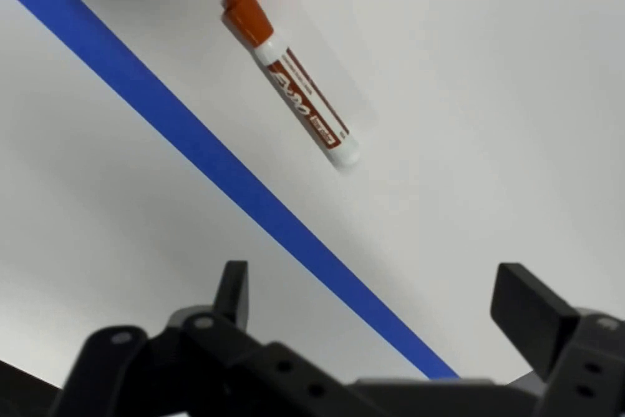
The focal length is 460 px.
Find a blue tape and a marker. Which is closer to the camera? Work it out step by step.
Blue tape: pixel (222, 164), depth ≈ 30.1 cm
Marker: pixel (267, 39), depth ≈ 25.3 cm
Comparison: 25.3 < 30.1
Answer: marker
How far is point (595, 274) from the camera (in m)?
0.400
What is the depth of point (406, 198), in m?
0.333
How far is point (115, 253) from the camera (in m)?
0.330
